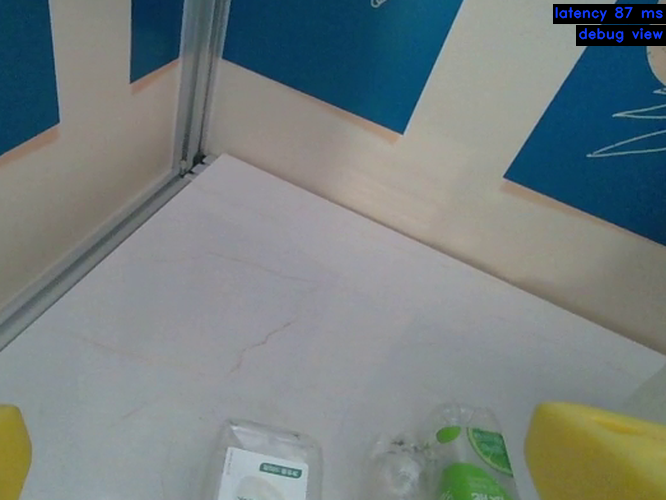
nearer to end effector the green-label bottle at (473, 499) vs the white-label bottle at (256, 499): the white-label bottle
